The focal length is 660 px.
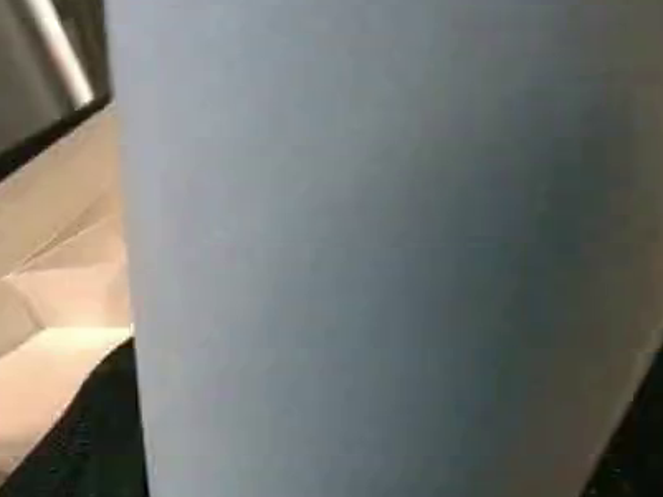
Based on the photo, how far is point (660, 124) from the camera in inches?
1.81

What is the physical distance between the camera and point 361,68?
4.3 cm

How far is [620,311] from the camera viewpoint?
5.3cm

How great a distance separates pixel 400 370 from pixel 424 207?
13 millimetres

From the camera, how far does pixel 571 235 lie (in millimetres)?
48

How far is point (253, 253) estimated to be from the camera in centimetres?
5.0

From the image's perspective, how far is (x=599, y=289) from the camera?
0.051 meters

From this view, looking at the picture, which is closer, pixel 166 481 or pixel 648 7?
pixel 648 7

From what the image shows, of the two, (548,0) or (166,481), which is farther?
(166,481)

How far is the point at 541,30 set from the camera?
0.042 meters

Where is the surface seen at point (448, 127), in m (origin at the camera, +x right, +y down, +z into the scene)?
(0.007, -0.008, 0.044)

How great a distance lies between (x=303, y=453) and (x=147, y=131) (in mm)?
30

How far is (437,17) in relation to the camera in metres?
0.041

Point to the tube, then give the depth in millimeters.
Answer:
(395,314), 49 millimeters

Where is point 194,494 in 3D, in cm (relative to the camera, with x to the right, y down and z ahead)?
(-1.4, 2.5, 6.2)
